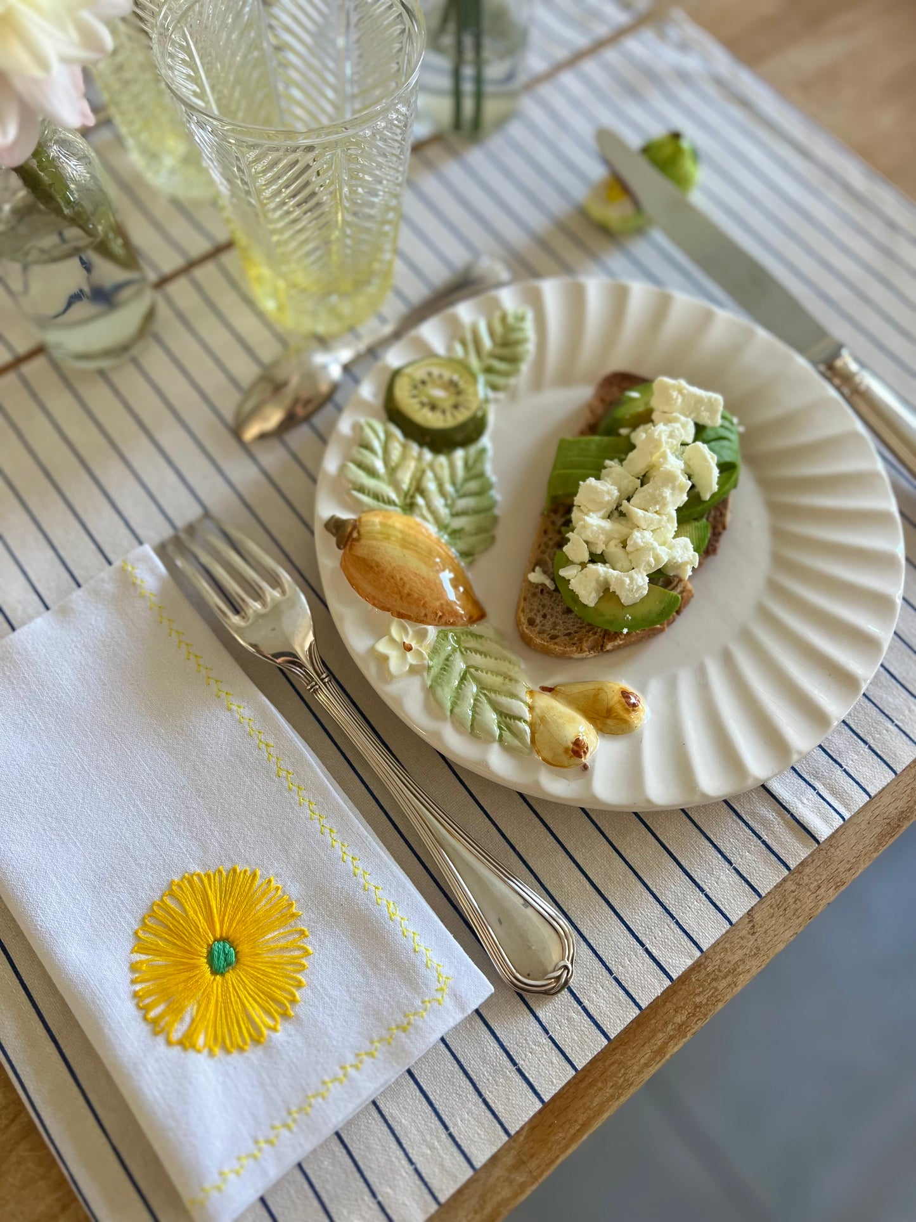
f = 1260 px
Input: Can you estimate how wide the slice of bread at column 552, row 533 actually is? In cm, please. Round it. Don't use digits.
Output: six centimetres
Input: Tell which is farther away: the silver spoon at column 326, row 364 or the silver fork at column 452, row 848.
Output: the silver spoon
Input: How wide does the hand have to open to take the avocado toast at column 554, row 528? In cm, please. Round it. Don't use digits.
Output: six centimetres
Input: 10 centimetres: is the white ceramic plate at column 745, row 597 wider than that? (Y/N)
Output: Y
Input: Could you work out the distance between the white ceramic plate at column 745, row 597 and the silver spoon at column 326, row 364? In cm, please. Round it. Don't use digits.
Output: twenty centimetres
